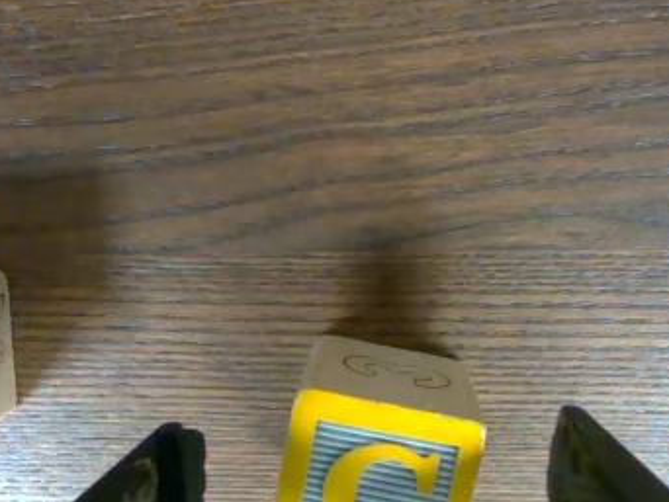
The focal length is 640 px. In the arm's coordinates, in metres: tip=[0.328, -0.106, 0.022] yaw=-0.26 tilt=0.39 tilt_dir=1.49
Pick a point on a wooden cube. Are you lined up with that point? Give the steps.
Wooden cube: pixel (386, 428)
Spot straight below the gripper: (348, 455)
Offset right in the image ≈ 0.005 m
Offset up in the image ≈ 0.003 m
Image right, in the arm's axes = (cos(yaw), sin(yaw)) = (cos(-0.26), sin(-0.26)) = (0.966, -0.257)
Image up, in the arm's axes = (-sin(yaw), cos(yaw)) = (0.257, 0.966)
Move = offset right × image right + offset up × image up = 0.005 × (0.966, -0.257) + 0.003 × (0.257, 0.966) = (0.006, 0.002) m
New position = tip + move = (0.328, -0.106) + (0.006, 0.002) = (0.334, -0.104) m
Length of the move = √(0.006² + 0.002²) = 0.006 m
Lined up (within 0.02 m)? 0.006 < 0.02, so yes
